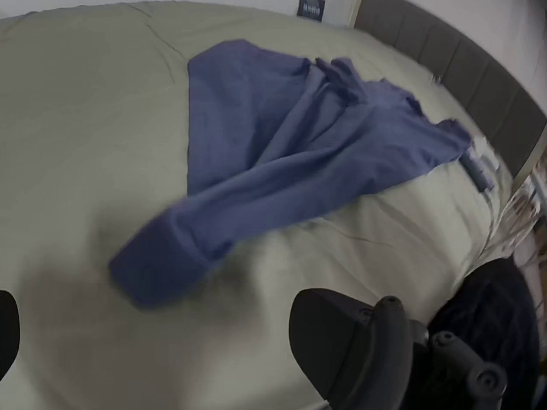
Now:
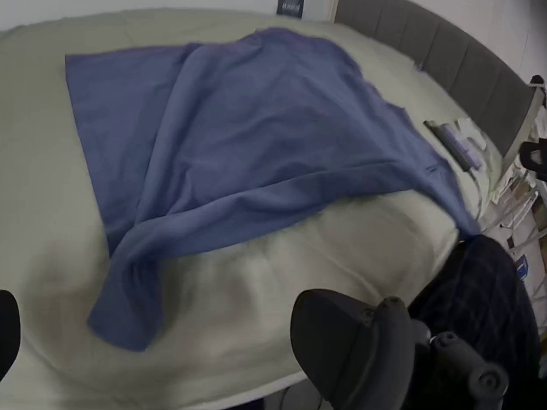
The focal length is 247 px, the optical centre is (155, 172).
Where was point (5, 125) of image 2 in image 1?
[14, 124]
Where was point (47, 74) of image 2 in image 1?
[64, 65]
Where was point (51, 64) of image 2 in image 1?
[68, 54]
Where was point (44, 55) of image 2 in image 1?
[59, 44]
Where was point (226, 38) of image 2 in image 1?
[260, 39]
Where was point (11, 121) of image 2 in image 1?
[22, 120]
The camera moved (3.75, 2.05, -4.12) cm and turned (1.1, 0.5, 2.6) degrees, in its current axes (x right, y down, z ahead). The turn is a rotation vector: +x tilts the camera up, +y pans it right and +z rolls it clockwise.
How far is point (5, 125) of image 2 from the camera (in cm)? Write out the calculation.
Match in image 1: (14, 124)
Lens distortion: too large to triangulate
Depth by eye ≈ 28.8 cm
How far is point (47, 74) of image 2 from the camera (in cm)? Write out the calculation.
Match in image 1: (64, 65)
Lens distortion: too large to triangulate
Depth by eye ≈ 37.6 cm
